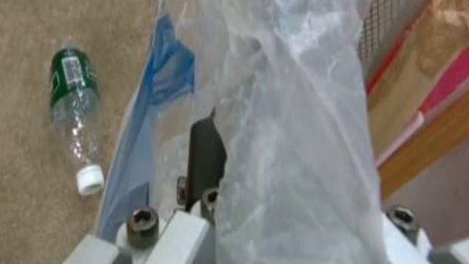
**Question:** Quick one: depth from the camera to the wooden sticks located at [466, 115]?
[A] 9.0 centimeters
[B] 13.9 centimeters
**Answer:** B

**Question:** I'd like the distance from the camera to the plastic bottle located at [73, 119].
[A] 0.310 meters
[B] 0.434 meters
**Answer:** B

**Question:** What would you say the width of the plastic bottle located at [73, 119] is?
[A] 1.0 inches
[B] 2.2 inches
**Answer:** B

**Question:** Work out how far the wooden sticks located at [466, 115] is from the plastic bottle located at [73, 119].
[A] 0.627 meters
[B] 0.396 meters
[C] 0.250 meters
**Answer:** B

